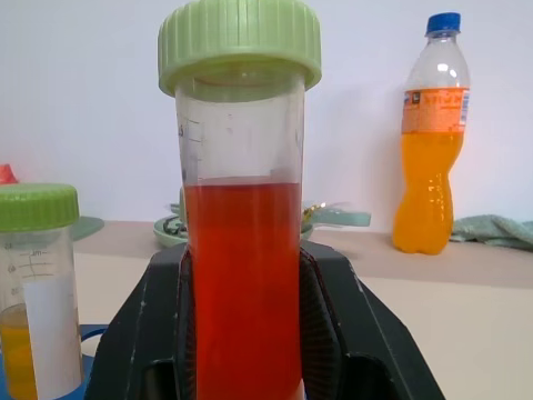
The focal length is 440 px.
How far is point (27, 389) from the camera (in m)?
0.15
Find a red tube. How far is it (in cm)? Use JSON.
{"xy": [241, 286], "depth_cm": 8.4}
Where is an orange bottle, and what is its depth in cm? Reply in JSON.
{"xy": [431, 138], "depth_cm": 46.3}
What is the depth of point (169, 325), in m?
0.07
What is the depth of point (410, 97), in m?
0.47
